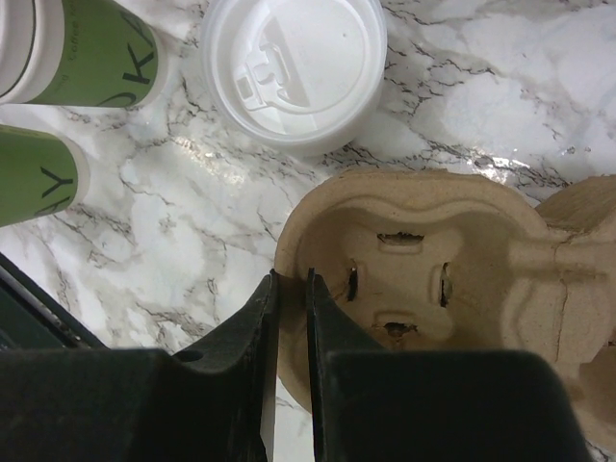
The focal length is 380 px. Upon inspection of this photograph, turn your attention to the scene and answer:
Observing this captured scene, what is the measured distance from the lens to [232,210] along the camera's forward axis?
0.283m

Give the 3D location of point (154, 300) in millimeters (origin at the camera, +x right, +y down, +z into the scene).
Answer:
(-133, 58, 321)

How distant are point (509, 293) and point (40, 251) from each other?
391 mm

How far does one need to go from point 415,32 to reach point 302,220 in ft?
0.510

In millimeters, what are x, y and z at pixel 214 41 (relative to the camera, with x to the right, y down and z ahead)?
(-49, -97, 191)

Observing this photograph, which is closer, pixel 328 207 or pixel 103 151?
pixel 328 207

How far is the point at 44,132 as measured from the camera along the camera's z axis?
301 mm

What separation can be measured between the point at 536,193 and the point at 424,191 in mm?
123

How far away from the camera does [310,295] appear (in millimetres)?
117

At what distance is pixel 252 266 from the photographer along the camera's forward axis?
0.287 m

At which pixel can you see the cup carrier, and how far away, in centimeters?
[500, 251], 14.8 centimeters

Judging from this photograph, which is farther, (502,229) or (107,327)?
(107,327)

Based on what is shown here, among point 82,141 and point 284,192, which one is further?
point 82,141

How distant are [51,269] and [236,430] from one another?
0.373m

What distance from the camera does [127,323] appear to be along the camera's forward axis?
13.22 inches

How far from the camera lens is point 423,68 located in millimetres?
227

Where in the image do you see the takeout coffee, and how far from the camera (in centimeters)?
(34,177), 26.6 centimeters

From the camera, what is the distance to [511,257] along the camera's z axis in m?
0.140

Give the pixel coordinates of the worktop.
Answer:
[173,221]

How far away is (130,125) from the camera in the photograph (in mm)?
297
